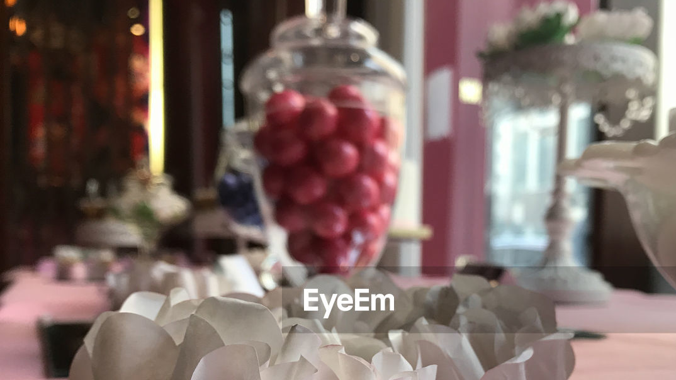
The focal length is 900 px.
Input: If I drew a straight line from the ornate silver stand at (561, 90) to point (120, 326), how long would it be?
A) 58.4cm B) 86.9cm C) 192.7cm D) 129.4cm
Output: B
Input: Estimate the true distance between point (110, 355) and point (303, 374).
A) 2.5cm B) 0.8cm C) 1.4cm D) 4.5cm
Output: D
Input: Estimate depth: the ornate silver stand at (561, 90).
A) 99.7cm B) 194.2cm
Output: A
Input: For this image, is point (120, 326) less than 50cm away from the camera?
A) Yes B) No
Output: A
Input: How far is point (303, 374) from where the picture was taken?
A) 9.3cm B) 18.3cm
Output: B
